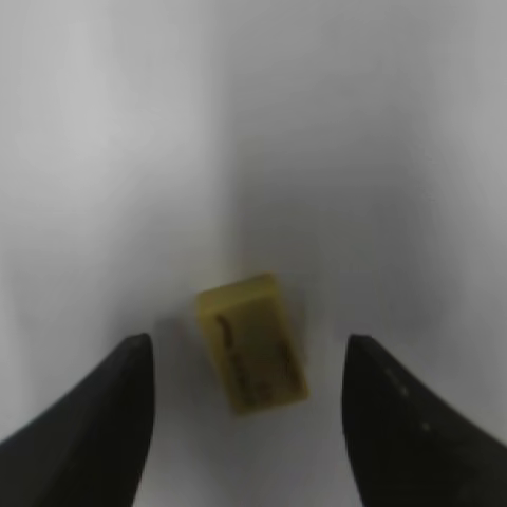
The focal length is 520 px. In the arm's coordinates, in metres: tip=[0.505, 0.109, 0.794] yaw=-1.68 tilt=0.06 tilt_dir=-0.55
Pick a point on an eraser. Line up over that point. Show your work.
Eraser: at (251, 344)
Where the gripper would land: (246, 364)
Gap right in the picture ~ 0.001 m
Gap up in the picture ~ 0.005 m
Picture right, in the arm's axes = (cos(yaw), sin(yaw)) = (cos(-1.68), sin(-1.68)) = (-0.109, -0.994)
Picture up, in the arm's axes = (-sin(yaw), cos(yaw)) = (0.994, -0.109)
Move = gap right * picture right + gap up * picture up = 0.001 * (-0.109, -0.994) + 0.005 * (0.994, -0.109) = (0.005, -0.002) m
Target = tip + move = (0.505, 0.109) + (0.005, -0.002) = (0.510, 0.107) m
Length of the move = sqrt(0.005**2 + (-0.002)**2) = 0.005 m
Lined up already (within 0.02 m)? 0.005 < 0.02, so yes
